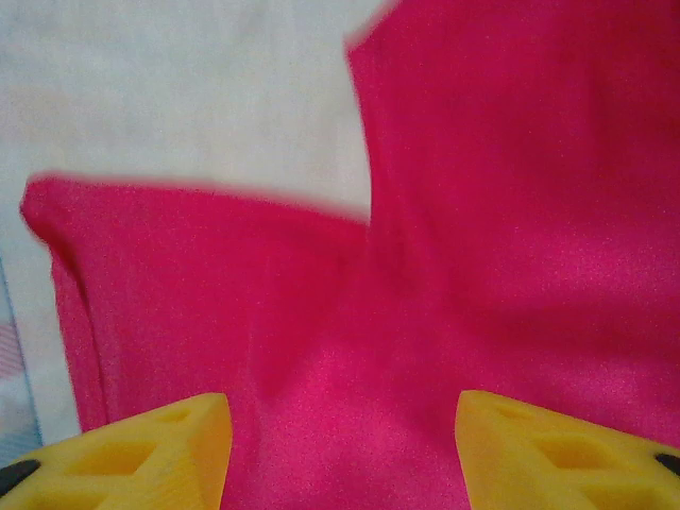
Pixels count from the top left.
quick q: the surface at (174,242) under 9 inches from the cam?
no

quick q: the surface at (303,347) under 4 inches from the cam?
no

quick q: the surface at (58,51) under 9 inches from the cam?
no

quick q: the surface at (438,55) under 5 inches from the cam?
no

